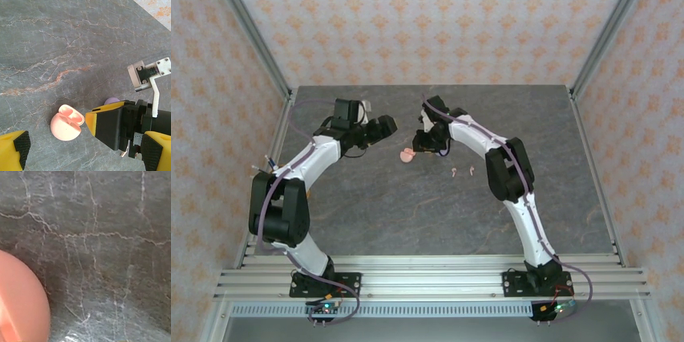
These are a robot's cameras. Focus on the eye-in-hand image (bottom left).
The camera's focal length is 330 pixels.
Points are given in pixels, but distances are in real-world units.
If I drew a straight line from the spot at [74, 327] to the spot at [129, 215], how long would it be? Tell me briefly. I get 4.5 cm.
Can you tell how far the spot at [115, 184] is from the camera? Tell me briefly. About 10.1 cm from the camera.
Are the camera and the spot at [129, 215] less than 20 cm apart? Yes.
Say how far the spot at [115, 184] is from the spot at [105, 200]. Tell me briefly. It comes to 0.6 cm.
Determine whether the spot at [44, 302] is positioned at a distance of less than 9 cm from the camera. No.
